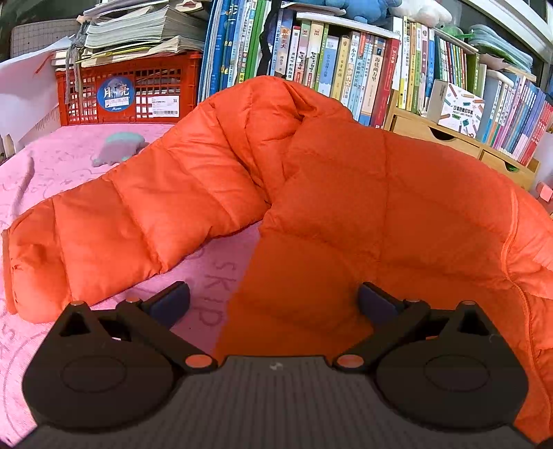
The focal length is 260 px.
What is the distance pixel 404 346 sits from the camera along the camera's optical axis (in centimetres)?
6.1

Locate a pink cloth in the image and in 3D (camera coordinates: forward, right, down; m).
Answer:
(69, 162), at (0.271, -0.291, -0.086)

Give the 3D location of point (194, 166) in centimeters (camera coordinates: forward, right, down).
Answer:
(20.2, -6.7, -4.7)

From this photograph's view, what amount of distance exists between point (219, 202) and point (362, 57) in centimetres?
42.1

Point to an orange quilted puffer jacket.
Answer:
[345,193]

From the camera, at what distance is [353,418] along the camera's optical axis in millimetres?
39

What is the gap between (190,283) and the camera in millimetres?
158

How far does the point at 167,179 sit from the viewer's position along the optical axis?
0.624 feet

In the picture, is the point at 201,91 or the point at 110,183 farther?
the point at 201,91

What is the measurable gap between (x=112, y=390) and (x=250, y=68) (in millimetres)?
480

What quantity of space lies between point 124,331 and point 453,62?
0.674 metres

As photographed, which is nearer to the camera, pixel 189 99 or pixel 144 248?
pixel 144 248

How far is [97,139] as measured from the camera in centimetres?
34.5

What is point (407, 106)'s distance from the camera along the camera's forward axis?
18.31 inches

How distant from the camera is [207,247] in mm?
185

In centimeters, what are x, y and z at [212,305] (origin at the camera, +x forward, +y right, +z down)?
(14.7, -3.9, 4.9)

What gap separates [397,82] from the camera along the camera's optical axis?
1.448 ft

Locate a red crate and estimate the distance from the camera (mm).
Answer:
[128, 93], 401 mm

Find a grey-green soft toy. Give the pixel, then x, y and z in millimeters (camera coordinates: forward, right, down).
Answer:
(121, 149), at (289, -205, -99)

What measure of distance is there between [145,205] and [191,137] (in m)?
0.077
